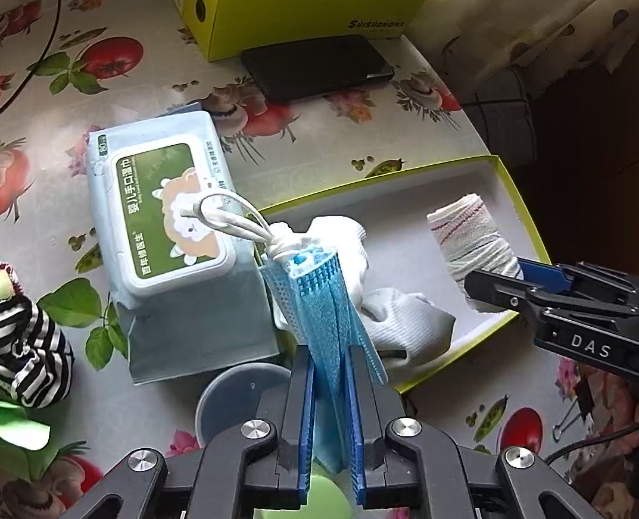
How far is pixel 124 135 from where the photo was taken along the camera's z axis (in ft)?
0.671

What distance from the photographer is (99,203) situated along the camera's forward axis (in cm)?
18.9

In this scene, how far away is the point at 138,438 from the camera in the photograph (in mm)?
203

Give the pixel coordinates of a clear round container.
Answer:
(233, 394)

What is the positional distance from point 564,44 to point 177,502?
975mm

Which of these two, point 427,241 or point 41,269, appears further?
point 427,241

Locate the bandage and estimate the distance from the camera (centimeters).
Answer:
(471,240), 21.8 centimeters

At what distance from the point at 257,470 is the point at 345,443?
5.7 cm

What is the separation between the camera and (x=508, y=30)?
1.337 feet

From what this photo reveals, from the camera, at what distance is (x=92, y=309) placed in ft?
0.720

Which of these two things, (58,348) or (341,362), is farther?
(58,348)

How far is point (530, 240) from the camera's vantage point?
1.139 ft

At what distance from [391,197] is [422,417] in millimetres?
191

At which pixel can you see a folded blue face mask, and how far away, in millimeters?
[322, 299], 112 millimeters

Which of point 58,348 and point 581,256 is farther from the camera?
point 581,256

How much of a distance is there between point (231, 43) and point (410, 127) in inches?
8.12

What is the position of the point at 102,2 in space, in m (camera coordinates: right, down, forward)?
(-0.261, -0.309, 0.299)

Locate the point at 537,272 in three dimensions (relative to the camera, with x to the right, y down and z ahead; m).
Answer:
(0.151, 0.009, 0.222)

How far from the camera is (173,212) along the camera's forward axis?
19.2 centimetres

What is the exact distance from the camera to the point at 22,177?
223mm
